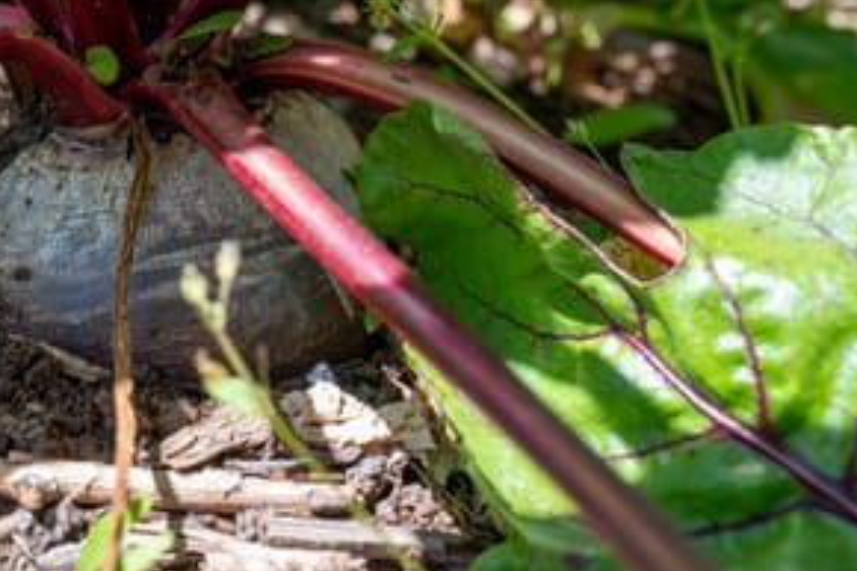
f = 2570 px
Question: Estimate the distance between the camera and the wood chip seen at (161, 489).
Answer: approximately 52.5 centimeters

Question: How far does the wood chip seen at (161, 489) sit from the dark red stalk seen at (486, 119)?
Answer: approximately 10.3 centimeters

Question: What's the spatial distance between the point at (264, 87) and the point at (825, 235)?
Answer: approximately 13.1 centimeters

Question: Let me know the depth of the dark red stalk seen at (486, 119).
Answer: approximately 54.3 centimeters

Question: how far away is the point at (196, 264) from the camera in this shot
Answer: approximately 55.1 centimeters

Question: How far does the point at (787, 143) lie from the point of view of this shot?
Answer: approximately 52.6 centimeters

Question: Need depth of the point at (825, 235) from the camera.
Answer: approximately 51.6 centimeters

